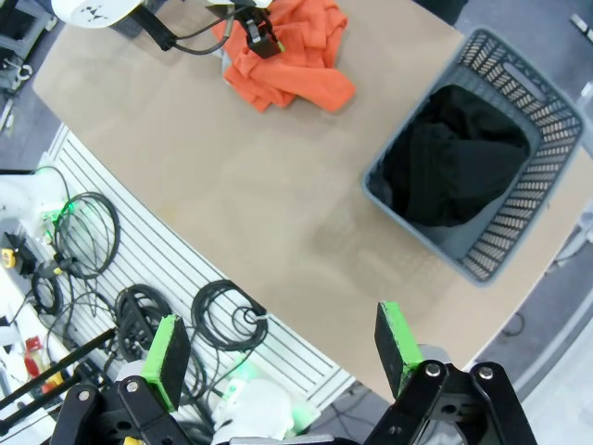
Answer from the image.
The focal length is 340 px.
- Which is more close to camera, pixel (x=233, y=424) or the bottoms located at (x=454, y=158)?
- The bottoms located at (x=454, y=158).
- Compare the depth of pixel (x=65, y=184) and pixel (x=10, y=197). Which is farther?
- Pixel (x=65, y=184).
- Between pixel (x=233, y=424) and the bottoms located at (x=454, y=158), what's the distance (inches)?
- 23.7 inches.
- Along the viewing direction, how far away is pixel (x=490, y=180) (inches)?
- 14.3 inches.
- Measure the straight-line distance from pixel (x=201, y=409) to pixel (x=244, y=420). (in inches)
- 8.8 inches.
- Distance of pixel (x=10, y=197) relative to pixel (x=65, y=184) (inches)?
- 7.5 inches.
